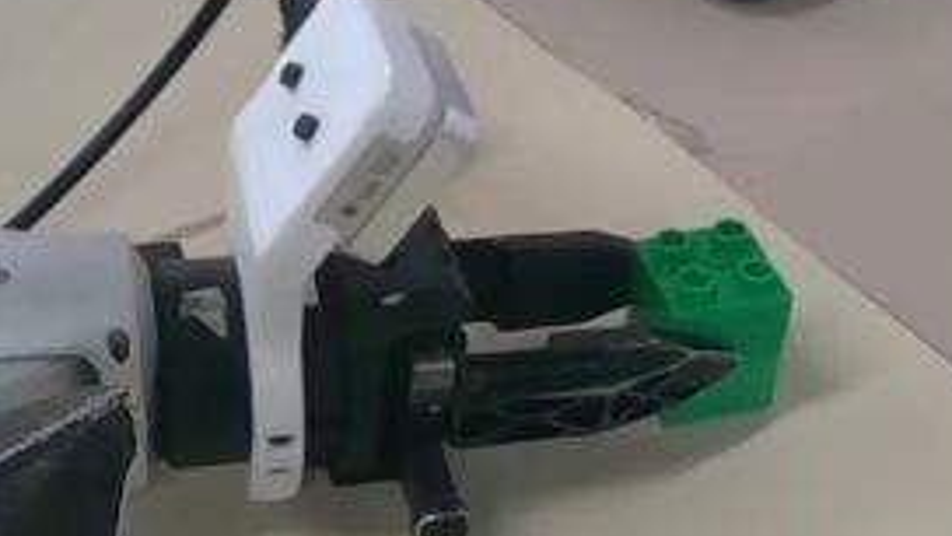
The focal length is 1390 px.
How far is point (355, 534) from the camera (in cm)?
32.0
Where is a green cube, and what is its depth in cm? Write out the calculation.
Location: (712, 282)
Edge pixels: (661, 329), (789, 306)
Apparent span = √((789 - 661)² + (329 - 306)²) = 130 px
Real span ≈ 3.1 cm
Depth = focal length × real span / apparent span = 1390 × 3.1 / 130 = 33.1 cm
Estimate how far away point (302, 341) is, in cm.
28.9
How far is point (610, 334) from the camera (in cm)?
32.2
